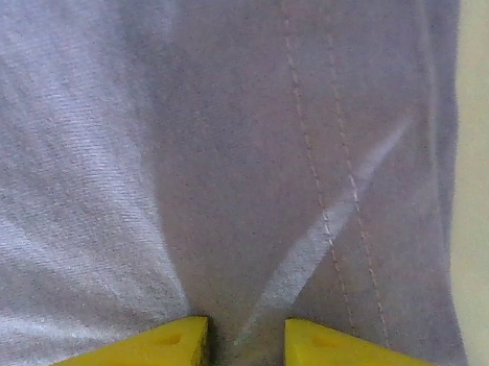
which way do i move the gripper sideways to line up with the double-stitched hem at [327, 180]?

right

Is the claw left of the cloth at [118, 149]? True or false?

false

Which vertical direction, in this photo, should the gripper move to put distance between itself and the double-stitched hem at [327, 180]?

down

